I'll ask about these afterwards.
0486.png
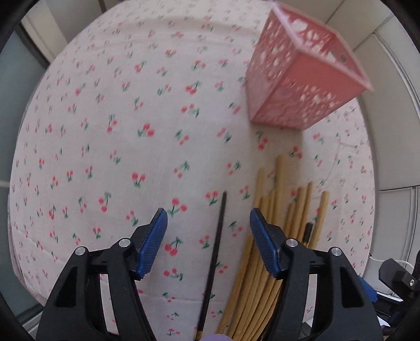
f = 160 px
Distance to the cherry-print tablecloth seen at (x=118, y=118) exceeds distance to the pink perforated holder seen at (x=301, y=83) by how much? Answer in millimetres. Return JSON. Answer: {"estimate_mm": 55}
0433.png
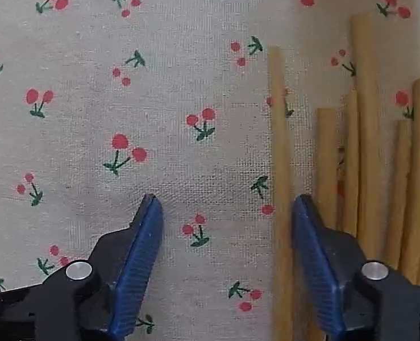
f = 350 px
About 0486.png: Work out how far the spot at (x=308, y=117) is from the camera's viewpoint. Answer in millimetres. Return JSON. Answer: {"estimate_mm": 128}
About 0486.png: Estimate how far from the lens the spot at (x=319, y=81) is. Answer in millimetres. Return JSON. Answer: {"estimate_mm": 76}
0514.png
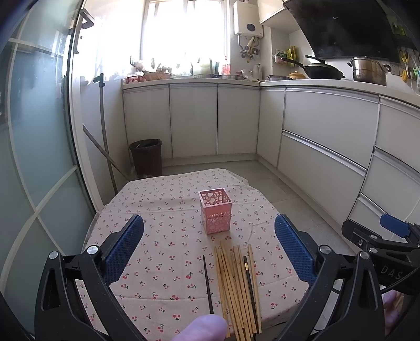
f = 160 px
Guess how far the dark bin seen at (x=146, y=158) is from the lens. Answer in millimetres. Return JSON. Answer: {"estimate_mm": 1095}
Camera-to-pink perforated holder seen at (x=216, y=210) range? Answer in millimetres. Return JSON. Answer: {"estimate_mm": 394}
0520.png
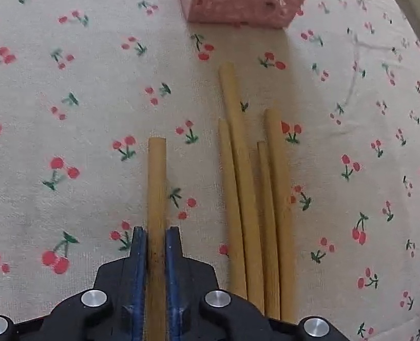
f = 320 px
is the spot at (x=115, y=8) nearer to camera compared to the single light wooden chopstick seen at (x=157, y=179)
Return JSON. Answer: {"estimate": false}
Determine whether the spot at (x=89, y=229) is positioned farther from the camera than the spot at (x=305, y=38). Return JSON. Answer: {"estimate": false}
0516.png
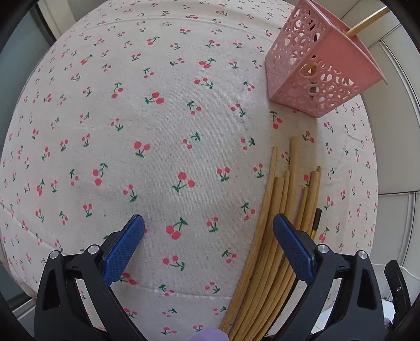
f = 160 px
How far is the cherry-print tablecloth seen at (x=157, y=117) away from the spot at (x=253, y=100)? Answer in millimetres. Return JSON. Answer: {"estimate_mm": 88}
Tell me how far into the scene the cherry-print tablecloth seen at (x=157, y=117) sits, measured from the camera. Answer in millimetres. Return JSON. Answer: {"estimate_mm": 122}
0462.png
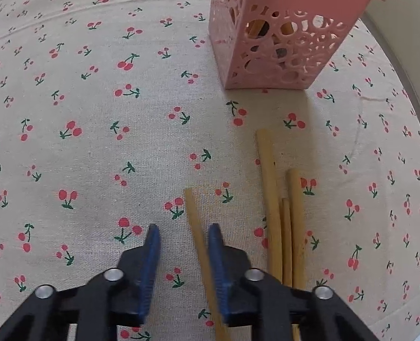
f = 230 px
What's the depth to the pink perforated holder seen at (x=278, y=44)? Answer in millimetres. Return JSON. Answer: {"estimate_mm": 112}
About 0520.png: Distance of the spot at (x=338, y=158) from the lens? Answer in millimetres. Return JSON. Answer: {"estimate_mm": 170}
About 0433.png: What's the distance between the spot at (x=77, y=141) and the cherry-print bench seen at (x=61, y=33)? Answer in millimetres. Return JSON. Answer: {"estimate_mm": 42}
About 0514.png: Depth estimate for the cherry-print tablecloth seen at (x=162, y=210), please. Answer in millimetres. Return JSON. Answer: {"estimate_mm": 517}
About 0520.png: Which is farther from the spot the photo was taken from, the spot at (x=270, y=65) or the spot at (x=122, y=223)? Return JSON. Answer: {"estimate": "spot at (x=270, y=65)"}
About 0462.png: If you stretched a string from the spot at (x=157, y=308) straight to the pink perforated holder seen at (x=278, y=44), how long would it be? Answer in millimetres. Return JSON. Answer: {"estimate_mm": 163}
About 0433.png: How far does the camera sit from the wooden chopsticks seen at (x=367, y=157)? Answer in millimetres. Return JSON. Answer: {"estimate_mm": 112}
